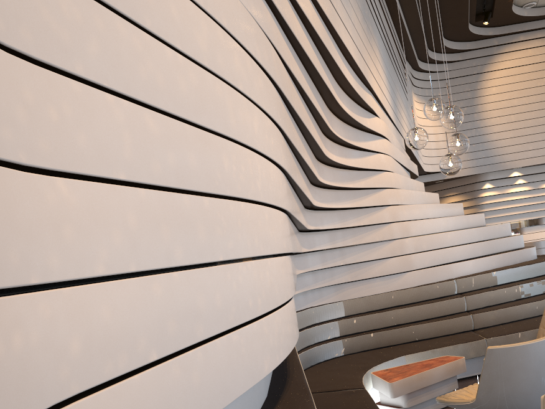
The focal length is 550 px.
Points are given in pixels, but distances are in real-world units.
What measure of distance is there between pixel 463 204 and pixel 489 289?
8354 millimetres

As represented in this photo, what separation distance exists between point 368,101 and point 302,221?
214cm

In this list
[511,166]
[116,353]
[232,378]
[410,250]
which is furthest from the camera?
[511,166]

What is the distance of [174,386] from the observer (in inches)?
43.5

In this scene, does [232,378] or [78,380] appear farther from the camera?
[232,378]

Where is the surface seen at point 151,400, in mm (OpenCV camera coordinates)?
(-233, 375, 1017)

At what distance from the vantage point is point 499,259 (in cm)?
667

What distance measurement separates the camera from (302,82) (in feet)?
10.3

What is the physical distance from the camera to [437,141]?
13.4 m

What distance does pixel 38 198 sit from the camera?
84 cm

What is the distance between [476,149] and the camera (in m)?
13.3

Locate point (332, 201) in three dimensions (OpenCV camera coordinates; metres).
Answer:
(0.55, -0.02, 5.03)

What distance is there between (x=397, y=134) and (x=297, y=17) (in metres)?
4.55

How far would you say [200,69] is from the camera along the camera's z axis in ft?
5.04

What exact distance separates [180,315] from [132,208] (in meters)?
0.27

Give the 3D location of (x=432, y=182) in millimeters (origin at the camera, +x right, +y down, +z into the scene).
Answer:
(3942, -536, 13667)

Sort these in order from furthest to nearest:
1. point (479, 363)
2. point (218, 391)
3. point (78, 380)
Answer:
point (479, 363) → point (218, 391) → point (78, 380)

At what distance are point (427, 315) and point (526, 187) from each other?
372 inches

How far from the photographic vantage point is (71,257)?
2.92 feet

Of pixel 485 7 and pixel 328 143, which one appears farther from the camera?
pixel 485 7

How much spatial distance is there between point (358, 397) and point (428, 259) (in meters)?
2.67

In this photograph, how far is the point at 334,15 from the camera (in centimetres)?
387
